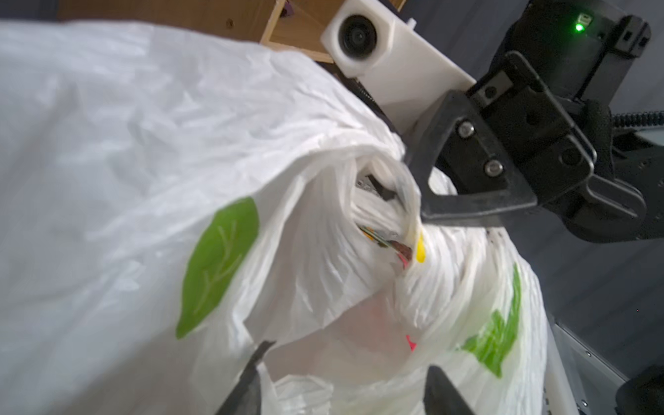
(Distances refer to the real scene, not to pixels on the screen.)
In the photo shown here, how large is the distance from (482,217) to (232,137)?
3.99 inches

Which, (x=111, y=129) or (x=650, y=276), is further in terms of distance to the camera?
(x=650, y=276)

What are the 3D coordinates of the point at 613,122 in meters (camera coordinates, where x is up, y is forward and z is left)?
(0.058, 0.237, -0.208)

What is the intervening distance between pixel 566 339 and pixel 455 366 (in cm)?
63.4

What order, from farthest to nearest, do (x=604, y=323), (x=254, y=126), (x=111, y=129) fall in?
(x=604, y=323)
(x=254, y=126)
(x=111, y=129)

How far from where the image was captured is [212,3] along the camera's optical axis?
1.010 feet

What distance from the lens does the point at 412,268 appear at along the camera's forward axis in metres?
0.11

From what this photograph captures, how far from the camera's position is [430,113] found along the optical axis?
0.16 meters

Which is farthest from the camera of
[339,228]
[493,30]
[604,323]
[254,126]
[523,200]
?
[604,323]

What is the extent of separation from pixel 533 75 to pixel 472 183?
58 millimetres

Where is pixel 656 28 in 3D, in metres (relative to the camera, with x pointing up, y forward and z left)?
(0.238, 0.453, -0.463)

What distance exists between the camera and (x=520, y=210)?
146 mm

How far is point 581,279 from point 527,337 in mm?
599

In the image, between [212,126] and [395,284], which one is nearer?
[212,126]

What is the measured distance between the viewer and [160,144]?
0.07m

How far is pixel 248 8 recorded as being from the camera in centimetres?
29.4

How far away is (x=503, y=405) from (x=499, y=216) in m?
0.07

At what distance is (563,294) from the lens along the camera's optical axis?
2.036 ft

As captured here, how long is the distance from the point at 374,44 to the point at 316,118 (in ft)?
0.32

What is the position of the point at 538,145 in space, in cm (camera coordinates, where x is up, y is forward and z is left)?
(2.8, 15.8, -10.1)

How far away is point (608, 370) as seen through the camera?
23.77 inches

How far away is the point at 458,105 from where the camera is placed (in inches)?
6.10
